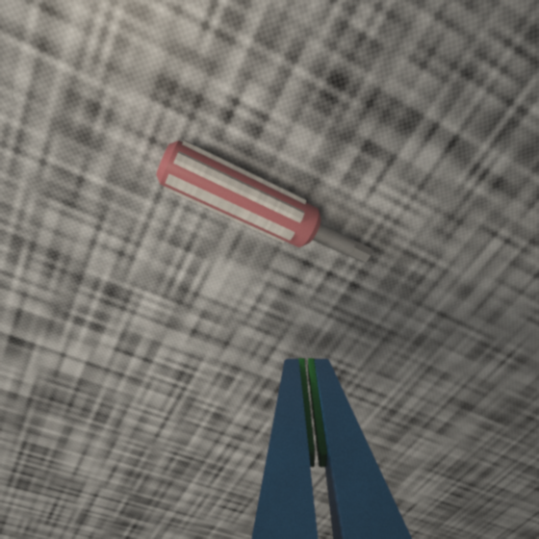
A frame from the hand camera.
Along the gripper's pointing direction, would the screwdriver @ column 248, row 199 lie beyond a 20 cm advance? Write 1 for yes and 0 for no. 0
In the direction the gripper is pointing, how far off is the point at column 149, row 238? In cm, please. 9.7 cm
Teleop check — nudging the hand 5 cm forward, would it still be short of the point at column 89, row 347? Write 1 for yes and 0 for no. 1
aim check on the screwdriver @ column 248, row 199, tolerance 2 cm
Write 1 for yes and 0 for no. 0
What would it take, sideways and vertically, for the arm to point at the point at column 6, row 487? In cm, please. 19.4 cm to the left, 19.2 cm down
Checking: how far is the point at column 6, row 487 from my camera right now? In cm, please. 30.7 cm
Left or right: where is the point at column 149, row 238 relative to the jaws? left
